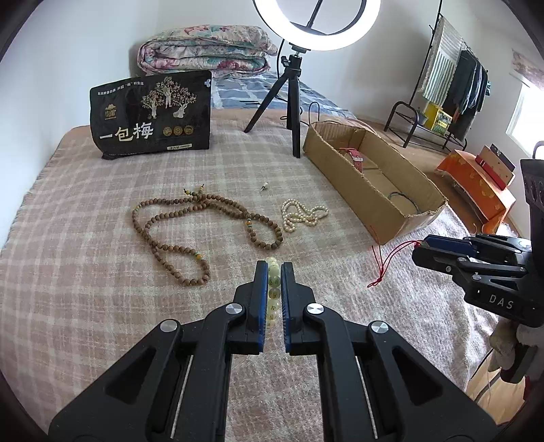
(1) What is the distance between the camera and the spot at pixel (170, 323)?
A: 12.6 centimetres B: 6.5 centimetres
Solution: B
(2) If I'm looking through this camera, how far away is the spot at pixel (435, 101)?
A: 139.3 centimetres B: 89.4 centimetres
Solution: A
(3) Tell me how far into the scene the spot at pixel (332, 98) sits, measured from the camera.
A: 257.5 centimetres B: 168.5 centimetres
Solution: B
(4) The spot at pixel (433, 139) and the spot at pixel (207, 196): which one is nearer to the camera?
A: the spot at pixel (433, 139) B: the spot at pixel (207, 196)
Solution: B
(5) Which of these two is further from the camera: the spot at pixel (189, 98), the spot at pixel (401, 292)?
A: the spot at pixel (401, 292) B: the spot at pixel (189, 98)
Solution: B
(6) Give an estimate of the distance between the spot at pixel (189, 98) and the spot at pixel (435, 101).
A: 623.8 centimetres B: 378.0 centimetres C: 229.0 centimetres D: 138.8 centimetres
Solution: C
